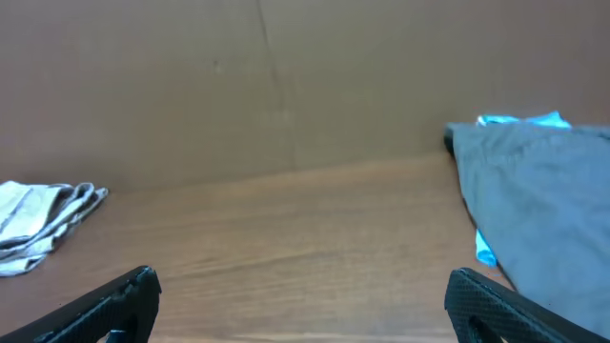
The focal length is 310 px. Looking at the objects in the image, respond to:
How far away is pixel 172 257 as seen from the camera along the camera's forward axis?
0.459m

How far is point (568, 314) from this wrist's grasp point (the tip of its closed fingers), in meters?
0.281

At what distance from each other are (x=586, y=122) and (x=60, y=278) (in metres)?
0.924

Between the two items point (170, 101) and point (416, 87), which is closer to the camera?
point (416, 87)

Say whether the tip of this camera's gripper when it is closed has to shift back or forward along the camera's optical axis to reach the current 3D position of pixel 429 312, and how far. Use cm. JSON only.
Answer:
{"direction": "forward", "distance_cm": 20.5}

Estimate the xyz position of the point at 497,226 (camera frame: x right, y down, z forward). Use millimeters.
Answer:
(228, 66, 358)

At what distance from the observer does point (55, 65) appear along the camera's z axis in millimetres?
577

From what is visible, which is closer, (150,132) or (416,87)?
(416,87)

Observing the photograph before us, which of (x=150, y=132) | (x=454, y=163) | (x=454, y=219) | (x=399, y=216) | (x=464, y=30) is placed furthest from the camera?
(x=150, y=132)

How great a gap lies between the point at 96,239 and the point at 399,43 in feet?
2.063

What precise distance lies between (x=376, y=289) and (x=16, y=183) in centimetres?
80.4

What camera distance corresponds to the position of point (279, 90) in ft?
1.858

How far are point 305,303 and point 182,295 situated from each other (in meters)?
0.160

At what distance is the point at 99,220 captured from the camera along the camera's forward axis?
24.17 inches

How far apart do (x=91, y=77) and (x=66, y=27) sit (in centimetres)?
8.9

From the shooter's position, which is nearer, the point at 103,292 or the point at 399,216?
the point at 103,292

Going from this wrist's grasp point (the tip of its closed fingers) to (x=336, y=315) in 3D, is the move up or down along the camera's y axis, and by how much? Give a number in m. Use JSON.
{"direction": "down", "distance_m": 0.115}

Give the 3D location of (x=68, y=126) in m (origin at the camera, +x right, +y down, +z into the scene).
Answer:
(-0.490, -0.092, 0.641)

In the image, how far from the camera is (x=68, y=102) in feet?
2.014

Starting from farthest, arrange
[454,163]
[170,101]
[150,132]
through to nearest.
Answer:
[150,132] > [170,101] > [454,163]

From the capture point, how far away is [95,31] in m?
0.540

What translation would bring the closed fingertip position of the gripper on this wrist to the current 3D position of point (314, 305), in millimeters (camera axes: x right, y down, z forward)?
(13, 112, 240)

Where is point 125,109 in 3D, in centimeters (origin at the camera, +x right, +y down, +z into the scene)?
(-35.1, -12.1, 61.0)

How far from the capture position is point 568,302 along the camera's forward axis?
25.9 cm

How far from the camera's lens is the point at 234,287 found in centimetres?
38.0

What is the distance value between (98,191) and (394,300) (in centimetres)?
68.0

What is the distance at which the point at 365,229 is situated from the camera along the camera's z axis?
0.433 metres
